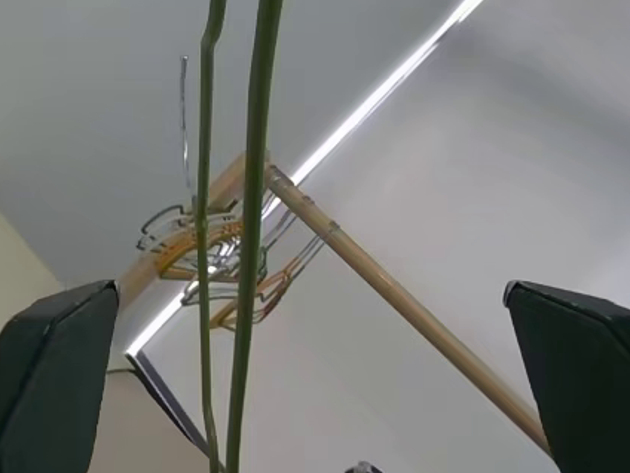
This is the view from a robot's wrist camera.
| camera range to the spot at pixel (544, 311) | 0.100 metres. |
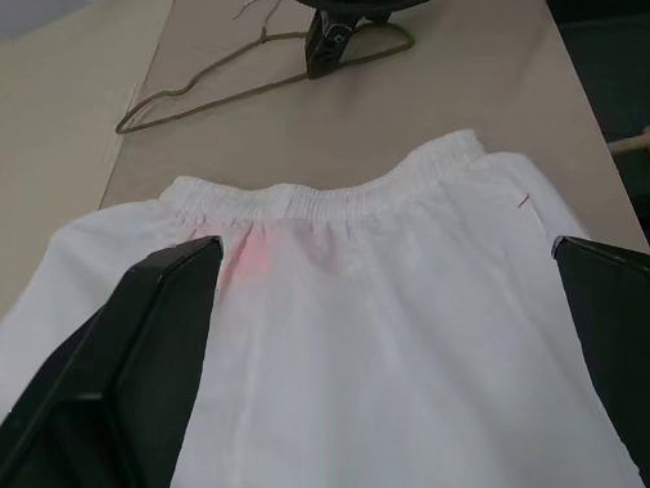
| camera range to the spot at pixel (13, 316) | 0.346 metres. |
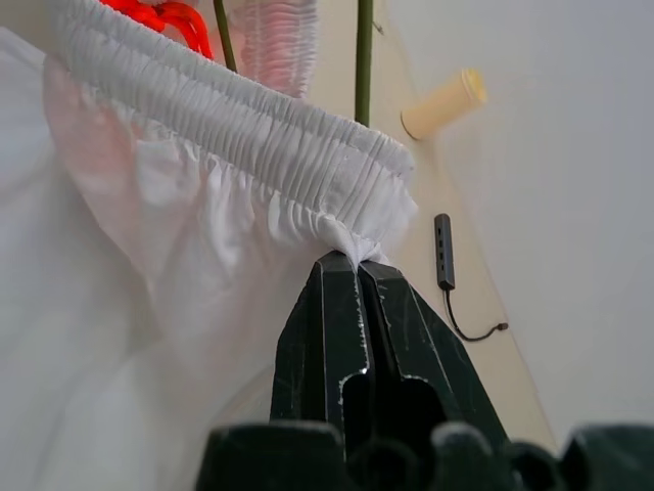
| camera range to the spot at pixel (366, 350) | 0.063 metres. |
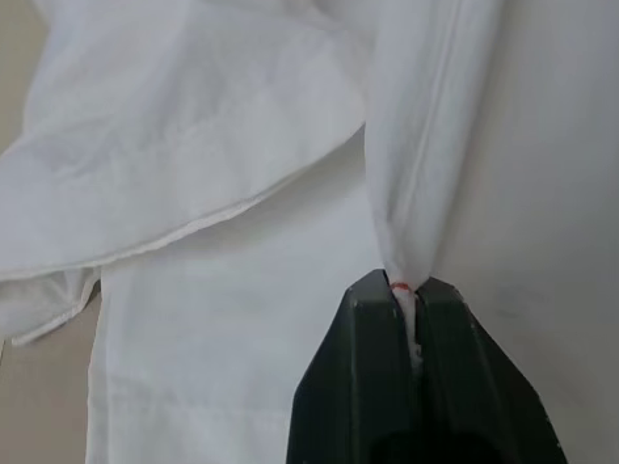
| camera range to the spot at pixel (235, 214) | 0.138 metres. |
